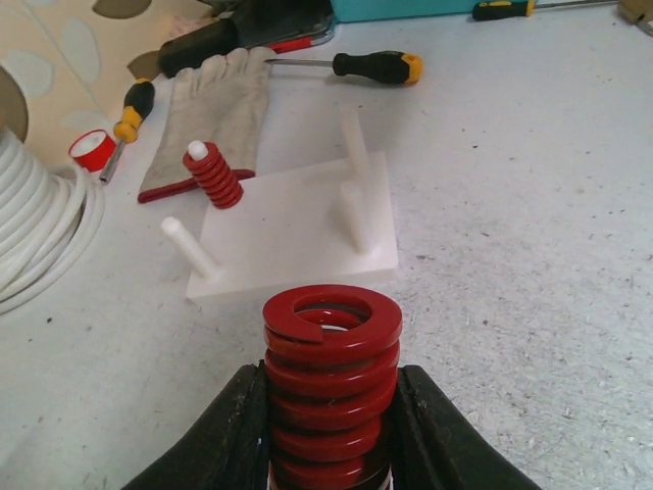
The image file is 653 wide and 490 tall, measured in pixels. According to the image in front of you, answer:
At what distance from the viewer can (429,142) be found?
0.343 m

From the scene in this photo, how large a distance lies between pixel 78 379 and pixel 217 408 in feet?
0.949

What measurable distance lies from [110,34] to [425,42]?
1.367 ft

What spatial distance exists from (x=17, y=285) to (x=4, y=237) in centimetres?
4.4

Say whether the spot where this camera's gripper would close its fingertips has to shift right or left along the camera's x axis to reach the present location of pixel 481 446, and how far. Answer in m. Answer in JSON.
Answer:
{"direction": "right", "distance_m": 0.022}

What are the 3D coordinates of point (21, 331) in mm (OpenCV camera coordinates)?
(-270, 70, 340)

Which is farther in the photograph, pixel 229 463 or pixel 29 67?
pixel 29 67

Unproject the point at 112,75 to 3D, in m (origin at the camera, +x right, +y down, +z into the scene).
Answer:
(-0.303, -0.240, 0.540)

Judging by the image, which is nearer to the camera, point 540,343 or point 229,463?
point 229,463

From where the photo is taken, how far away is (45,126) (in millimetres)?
479

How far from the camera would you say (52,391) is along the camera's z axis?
11.57 inches

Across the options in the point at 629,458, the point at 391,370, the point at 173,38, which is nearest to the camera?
the point at 391,370

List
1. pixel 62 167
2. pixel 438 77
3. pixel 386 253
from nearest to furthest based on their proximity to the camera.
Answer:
pixel 386 253
pixel 438 77
pixel 62 167

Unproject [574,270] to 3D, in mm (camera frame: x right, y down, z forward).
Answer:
(147, 12, 240)

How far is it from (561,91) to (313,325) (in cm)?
35.6

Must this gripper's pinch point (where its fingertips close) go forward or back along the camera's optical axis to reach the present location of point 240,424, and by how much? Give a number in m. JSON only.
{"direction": "back", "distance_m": 0.026}

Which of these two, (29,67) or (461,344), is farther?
(29,67)

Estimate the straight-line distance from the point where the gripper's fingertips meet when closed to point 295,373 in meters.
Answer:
0.019

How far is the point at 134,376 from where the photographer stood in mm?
283

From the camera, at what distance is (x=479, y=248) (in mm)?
268

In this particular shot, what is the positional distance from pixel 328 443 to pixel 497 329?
0.182m

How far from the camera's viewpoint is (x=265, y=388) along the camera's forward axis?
0.285 feet

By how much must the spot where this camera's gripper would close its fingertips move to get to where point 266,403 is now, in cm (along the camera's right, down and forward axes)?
(-1.5, 0.0, -0.9)

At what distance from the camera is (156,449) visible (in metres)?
0.246

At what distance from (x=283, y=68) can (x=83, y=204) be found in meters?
0.279

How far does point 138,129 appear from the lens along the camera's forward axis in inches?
19.23

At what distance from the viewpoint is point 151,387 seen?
274 millimetres
